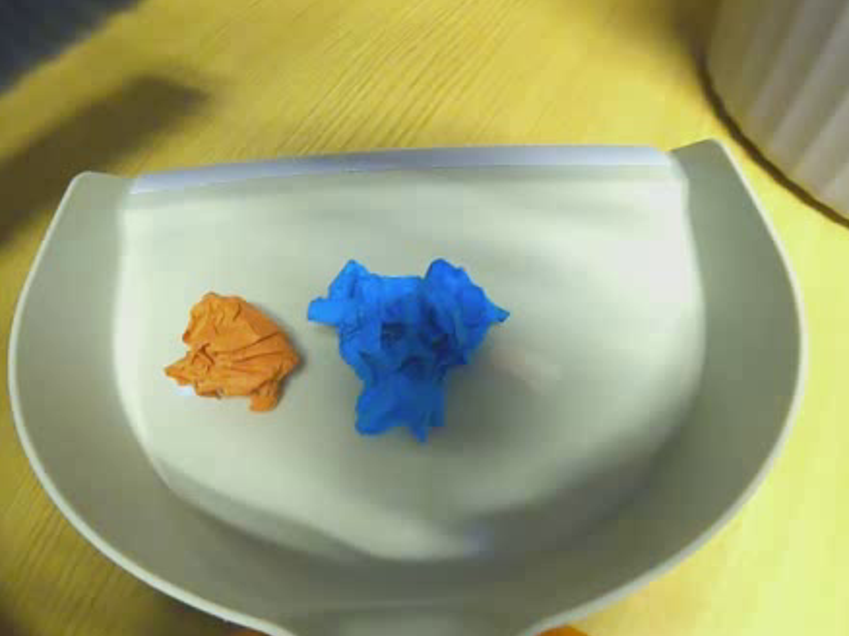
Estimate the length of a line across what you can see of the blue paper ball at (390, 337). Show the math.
Physical size ≈ 4.4 cm
Edges: (322, 297), (453, 374)
Size in the image = sqrt((453 - 322)^2 + (374 - 297)^2) = 152 px
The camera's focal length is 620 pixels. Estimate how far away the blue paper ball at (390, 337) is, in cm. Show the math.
Distance = focal length * physical size / size in the image = 620 * 4.4 / 152 = 17.9 cm
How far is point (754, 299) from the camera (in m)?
0.150
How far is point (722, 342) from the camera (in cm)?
15.9
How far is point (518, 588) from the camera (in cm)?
13.0
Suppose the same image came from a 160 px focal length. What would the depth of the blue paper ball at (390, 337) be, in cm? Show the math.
Distance = focal length * physical size / size in the image = 160 * 4.4 / 152 = 4.6 cm
